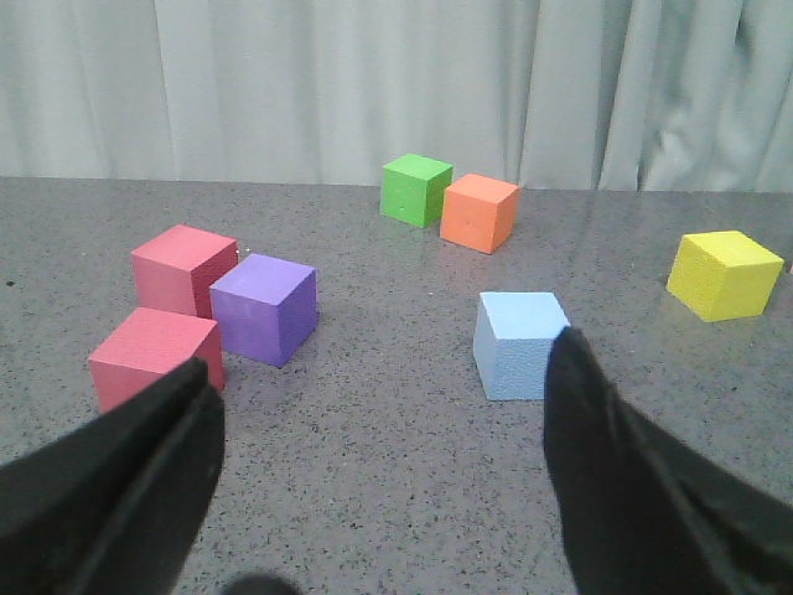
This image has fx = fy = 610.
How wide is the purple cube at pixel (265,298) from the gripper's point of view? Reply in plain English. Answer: Just about 91 mm.
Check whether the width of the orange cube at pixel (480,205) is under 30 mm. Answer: no
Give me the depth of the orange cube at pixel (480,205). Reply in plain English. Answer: Its depth is about 629 mm.
